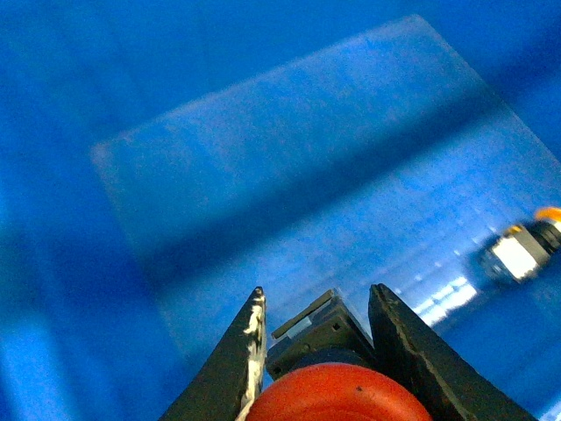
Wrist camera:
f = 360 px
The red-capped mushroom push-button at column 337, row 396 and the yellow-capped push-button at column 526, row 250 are 28.8 centimetres apart.
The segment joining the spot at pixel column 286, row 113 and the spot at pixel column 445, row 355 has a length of 30.9 centimetres.
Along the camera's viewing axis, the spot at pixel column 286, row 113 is 34.8 centimetres out.
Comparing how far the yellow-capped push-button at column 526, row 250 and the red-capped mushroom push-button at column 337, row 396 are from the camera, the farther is the yellow-capped push-button.
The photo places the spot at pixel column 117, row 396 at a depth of 14.3 centimetres.
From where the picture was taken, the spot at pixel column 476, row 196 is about 32.9 centimetres away.
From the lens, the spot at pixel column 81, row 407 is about 11.9 centimetres away.
